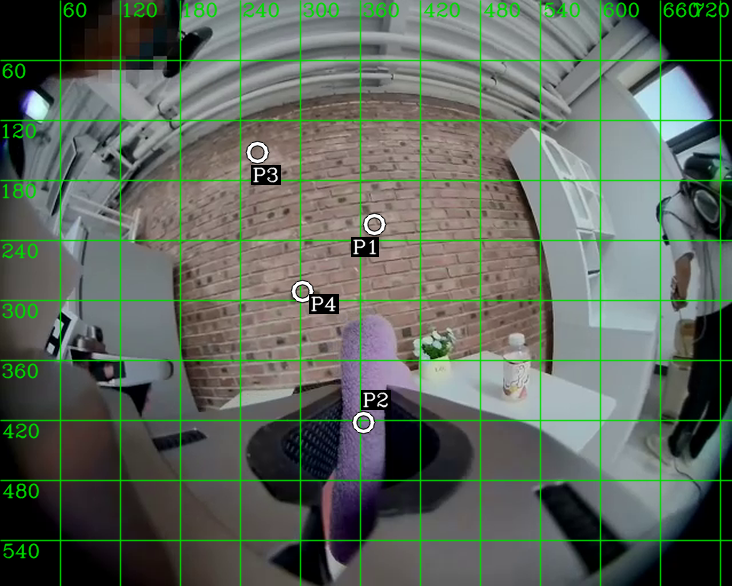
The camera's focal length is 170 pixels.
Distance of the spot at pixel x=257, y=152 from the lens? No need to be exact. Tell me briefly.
719 mm from the camera.
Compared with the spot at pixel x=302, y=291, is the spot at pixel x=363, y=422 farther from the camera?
no
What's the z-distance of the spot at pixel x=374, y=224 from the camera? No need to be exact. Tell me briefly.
Somewhere near 750 mm.
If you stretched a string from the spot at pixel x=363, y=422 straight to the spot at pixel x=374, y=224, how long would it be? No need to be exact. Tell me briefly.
Just about 783 mm.
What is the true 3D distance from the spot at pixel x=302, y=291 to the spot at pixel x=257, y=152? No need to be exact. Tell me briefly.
Best guess: 878 mm.
